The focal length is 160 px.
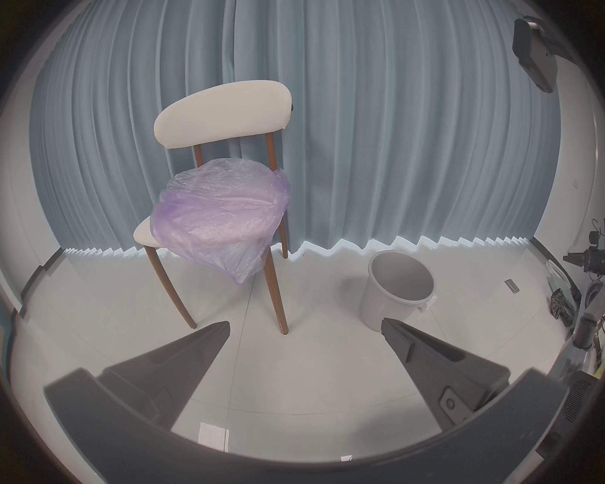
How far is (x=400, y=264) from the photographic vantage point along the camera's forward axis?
0.551m

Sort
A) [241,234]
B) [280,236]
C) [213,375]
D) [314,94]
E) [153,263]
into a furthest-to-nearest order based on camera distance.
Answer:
[280,236], [314,94], [213,375], [153,263], [241,234]

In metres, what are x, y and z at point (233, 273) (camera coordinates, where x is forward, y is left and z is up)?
(0.240, 0.108, -0.047)

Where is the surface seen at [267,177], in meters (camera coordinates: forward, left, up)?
(0.402, 0.092, 0.170)

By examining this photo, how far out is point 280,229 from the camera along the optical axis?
2.526ft

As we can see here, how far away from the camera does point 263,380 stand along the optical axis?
412mm

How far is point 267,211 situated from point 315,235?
59.0cm

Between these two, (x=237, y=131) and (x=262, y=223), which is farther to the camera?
(x=237, y=131)

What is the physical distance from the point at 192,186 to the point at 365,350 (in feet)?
2.439

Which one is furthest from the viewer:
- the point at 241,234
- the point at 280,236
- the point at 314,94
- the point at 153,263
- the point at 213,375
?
the point at 280,236

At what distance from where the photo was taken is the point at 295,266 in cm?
83.6

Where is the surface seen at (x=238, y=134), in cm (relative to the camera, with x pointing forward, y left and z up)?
(48.9, 22.8, 38.4)

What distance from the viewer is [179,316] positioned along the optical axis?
0.569m

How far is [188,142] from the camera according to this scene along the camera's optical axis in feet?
1.468

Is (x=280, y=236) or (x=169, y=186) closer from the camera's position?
(x=169, y=186)

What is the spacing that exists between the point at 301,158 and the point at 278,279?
22.44 inches

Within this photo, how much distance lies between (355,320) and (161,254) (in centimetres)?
121.4

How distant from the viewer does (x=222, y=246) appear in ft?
0.873

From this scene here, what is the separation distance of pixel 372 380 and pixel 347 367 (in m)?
0.095

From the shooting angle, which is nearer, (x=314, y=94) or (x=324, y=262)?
(x=314, y=94)

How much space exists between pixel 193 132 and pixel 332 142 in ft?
1.702

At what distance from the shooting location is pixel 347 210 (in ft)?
2.825

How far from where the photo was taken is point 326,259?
877 millimetres
